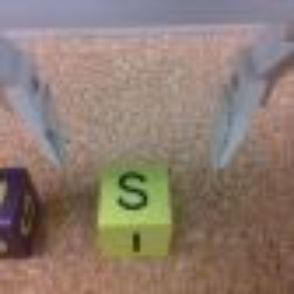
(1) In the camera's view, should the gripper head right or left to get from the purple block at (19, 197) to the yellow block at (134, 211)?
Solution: Right
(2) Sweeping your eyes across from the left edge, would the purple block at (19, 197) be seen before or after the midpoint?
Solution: Before
